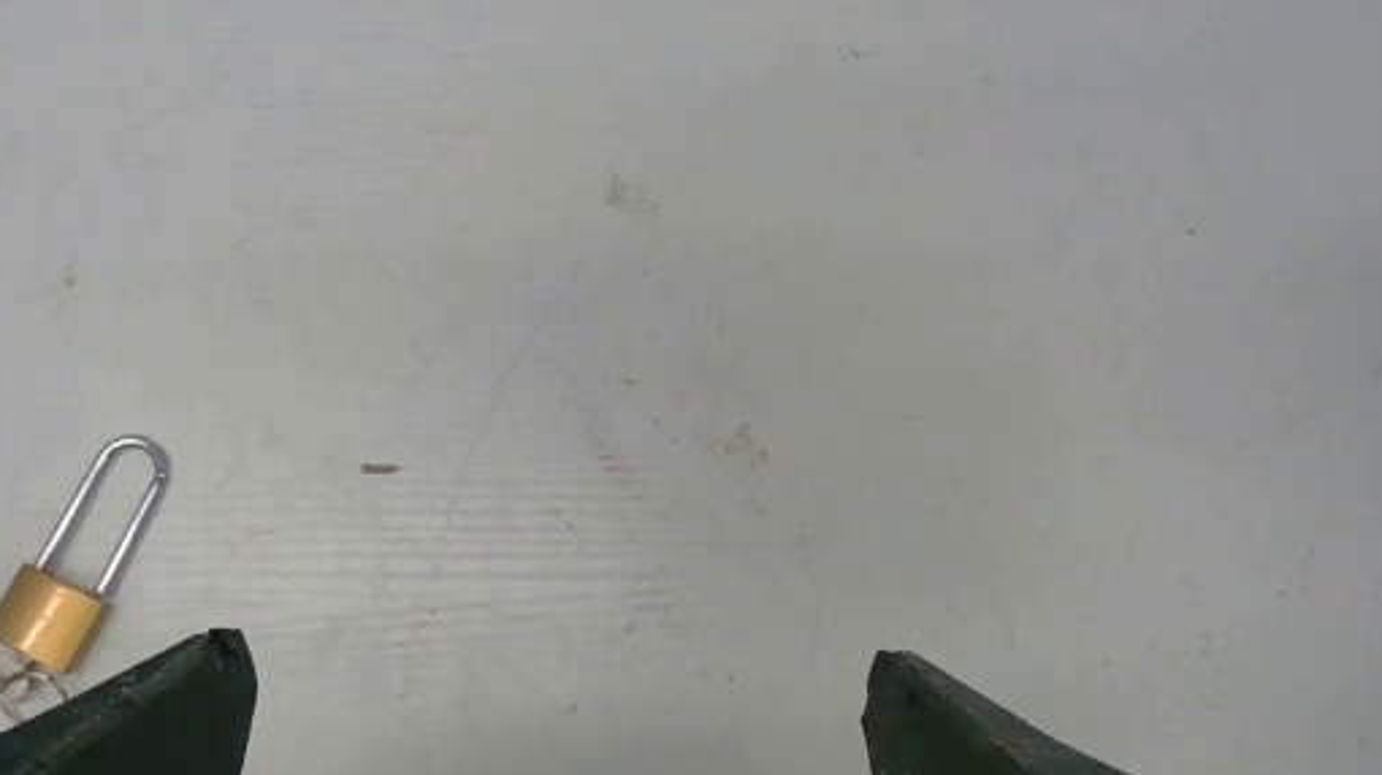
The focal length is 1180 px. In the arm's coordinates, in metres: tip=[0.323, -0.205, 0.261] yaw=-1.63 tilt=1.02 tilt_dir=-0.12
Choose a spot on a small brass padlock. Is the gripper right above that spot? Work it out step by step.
Small brass padlock: pixel (44, 621)
Spot straight below the gripper: (517, 682)
Error right in the picture ≈ -0.152 m
Error up in the picture ≈ 0.018 m
Picture right, in the arm's axes = (cos(yaw), sin(yaw)) = (cos(-1.63), sin(-1.63)) = (-0.059, -0.998)
Picture up, in the arm's axes = (-sin(yaw), cos(yaw)) = (0.998, -0.059)
Move = error right × picture right + error up × picture up = -0.152 × (-0.059, -0.998) + 0.018 × (0.998, -0.059) = (0.027, 0.151) m
Target = tip + move = (0.323, -0.205) + (0.027, 0.151) = (0.350, -0.054) m
Distance to move = √(0.027² + 0.151²) = 0.153 m
Lined up (within 0.02 m)? 0.153 ≥ 0.02, so no
